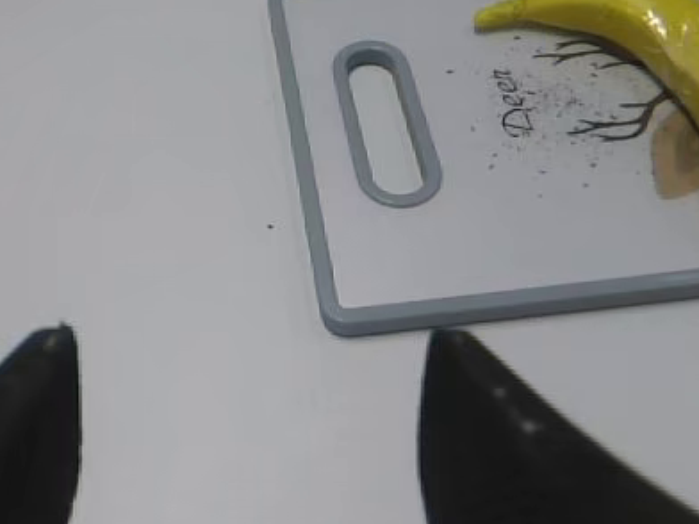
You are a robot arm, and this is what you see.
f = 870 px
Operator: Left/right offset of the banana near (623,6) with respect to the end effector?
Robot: For the banana near (623,6): 18.9 centimetres to the right.
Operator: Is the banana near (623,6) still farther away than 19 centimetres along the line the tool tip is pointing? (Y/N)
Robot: Y
